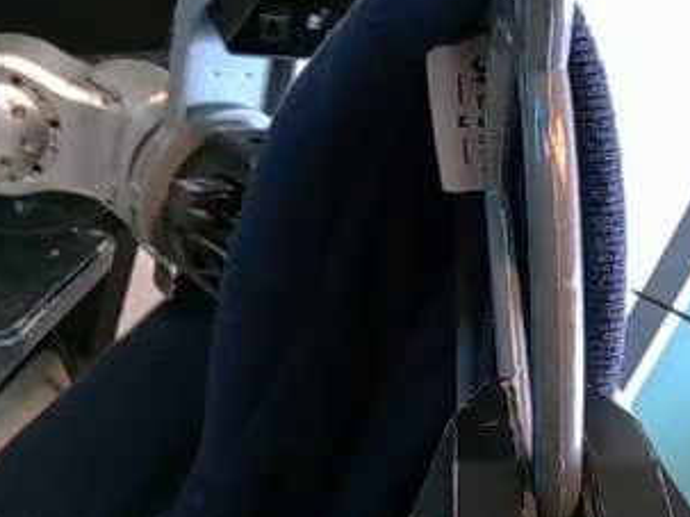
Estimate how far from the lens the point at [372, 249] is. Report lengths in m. roughly 0.161 m
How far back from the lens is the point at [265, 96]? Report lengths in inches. roughly 12.7 in
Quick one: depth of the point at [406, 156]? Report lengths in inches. roughly 5.9 in
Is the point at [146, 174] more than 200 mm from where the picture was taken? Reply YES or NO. YES
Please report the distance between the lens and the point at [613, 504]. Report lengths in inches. roughly 2.9 in
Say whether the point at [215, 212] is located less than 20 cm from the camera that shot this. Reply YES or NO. NO
